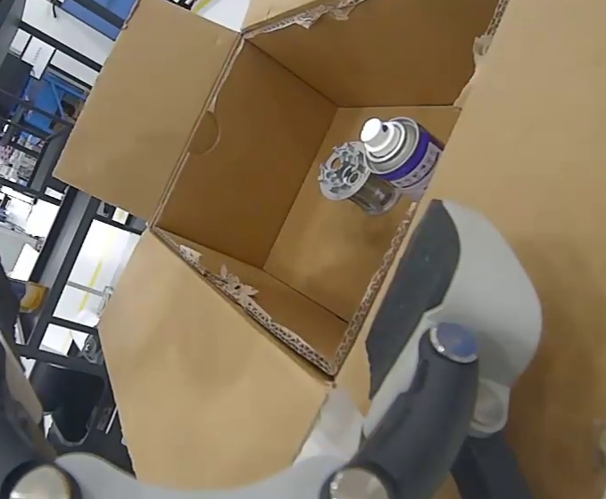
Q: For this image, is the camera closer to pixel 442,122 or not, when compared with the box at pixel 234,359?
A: No.
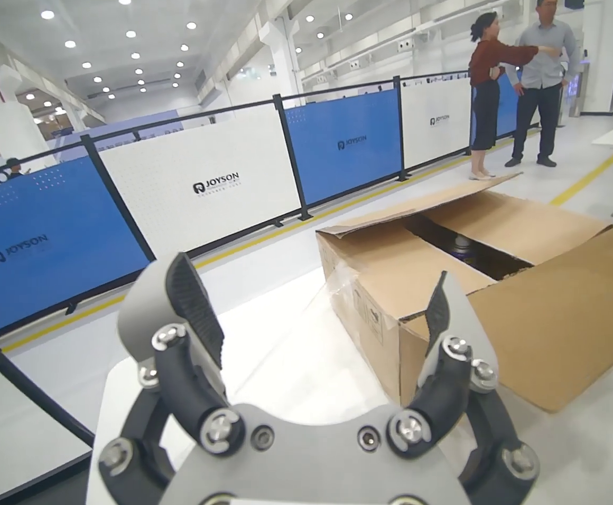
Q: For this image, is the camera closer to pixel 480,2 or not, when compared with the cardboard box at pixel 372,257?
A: No.
